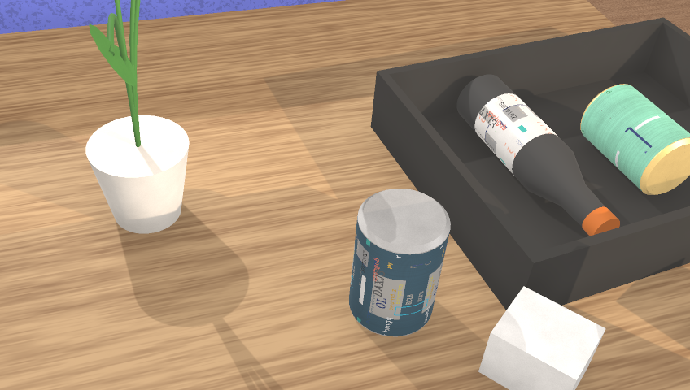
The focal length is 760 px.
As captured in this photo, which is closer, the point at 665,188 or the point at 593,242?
the point at 593,242

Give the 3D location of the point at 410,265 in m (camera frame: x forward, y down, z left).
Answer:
(0.582, 0.054, -0.050)

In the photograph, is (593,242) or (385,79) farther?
(385,79)

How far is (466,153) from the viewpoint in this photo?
0.837 m

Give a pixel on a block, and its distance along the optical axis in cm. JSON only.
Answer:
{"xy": [539, 345], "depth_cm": 58.4}

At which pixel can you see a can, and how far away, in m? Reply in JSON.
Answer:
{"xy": [397, 261], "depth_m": 0.580}

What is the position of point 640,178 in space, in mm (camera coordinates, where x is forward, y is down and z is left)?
(773, -17, -302)

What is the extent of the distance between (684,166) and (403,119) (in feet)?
0.966

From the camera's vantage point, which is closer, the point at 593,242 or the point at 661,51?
the point at 593,242

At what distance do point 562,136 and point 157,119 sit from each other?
0.455m

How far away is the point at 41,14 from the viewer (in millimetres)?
987

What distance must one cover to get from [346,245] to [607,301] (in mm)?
245

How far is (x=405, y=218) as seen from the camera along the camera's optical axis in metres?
0.597

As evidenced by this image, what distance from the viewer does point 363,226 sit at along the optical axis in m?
0.590

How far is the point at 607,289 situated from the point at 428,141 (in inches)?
8.55

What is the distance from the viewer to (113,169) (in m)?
0.660

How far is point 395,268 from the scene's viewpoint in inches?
23.06

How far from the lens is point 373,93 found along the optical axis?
3.012ft

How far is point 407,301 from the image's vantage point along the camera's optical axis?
2.009 ft

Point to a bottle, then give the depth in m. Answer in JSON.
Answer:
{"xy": [531, 151], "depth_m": 0.762}
